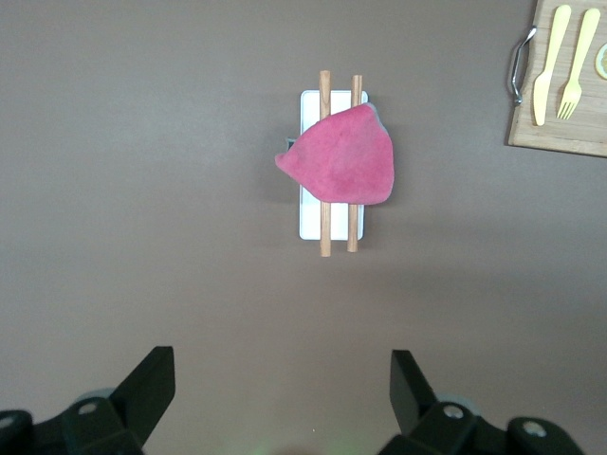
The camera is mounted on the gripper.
<question>Along the direction of approach, how far does the cloth near (341,156) lie ahead of the tips? (in cm)</question>
<answer>32.3 centimeters</answer>
<question>Figure out whether the cloth near (341,156) lies left or right of the hand.</question>
<answer>right</answer>
<question>Up or down, going by the wrist camera, to point the end effector at the cloth near (341,156)?</question>
<answer>up</answer>
